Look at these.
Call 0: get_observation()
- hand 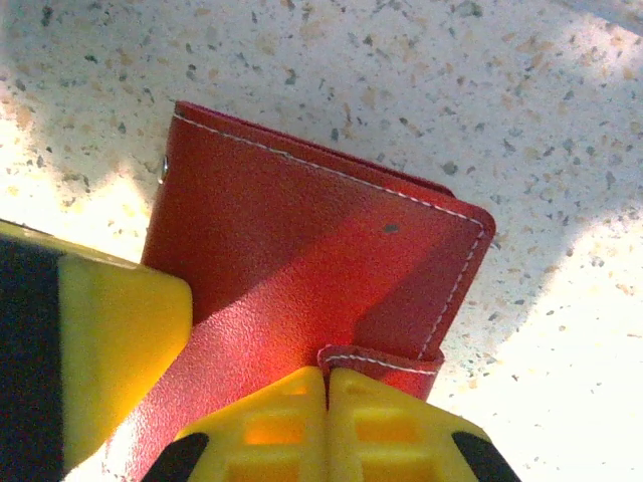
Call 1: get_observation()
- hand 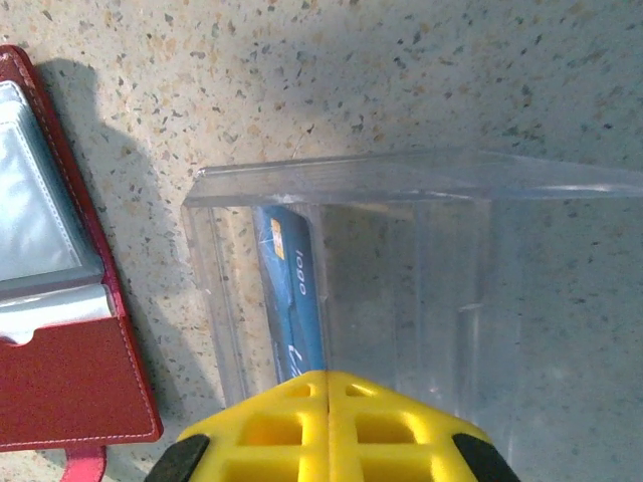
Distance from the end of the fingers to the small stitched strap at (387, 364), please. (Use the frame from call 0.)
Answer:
1.5 centimeters
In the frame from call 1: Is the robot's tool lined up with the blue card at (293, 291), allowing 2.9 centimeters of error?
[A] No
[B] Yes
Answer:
[B] Yes
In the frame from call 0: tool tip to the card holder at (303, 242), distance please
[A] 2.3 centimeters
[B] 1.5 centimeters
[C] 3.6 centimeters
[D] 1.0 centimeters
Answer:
[C] 3.6 centimeters
